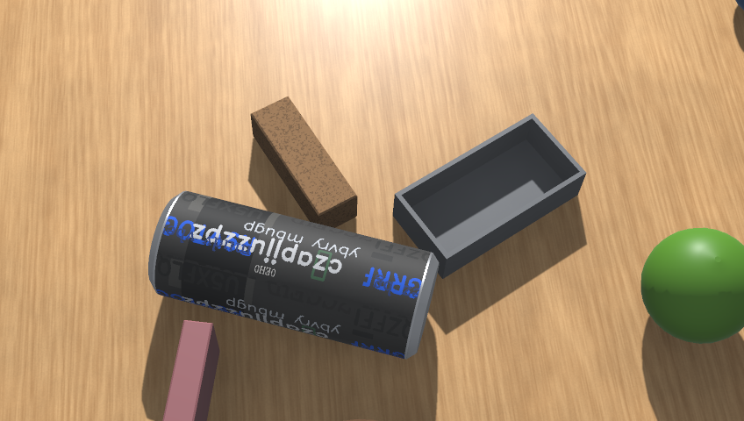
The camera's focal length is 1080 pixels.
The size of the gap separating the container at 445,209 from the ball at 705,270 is 2.1 in.
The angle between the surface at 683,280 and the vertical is 52°.
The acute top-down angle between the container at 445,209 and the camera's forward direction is 52°.
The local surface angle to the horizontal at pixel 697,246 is 24°.
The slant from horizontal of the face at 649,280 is 75°.
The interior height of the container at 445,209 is 0.8 in.
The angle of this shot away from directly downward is 29°.
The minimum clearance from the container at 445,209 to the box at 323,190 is 0.8 in.
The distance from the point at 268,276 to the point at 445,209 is 4.7 in.
